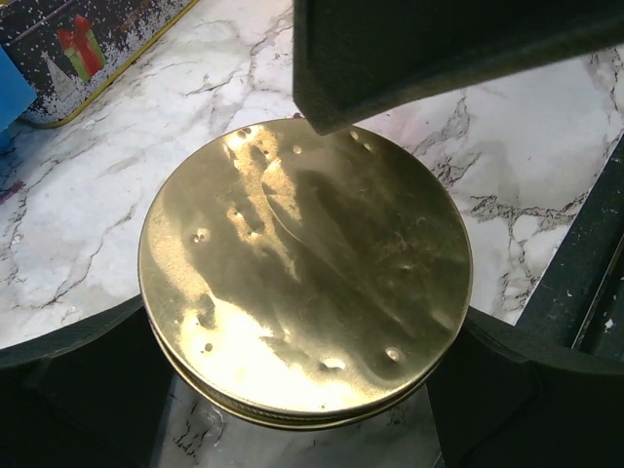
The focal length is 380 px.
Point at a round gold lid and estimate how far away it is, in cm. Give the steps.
Location: (306, 265)
Endpoints: (139, 243), (468, 296)
Size in the image = √((468 - 139)² + (296 - 243)²) = 333 px
Physical size ≈ 7.9 cm
Depth = focal length × physical size / size in the image = 380 × 7.9 / 333 = 9.0 cm
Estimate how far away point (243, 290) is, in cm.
8.6
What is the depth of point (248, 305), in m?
0.085
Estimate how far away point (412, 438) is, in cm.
13.3
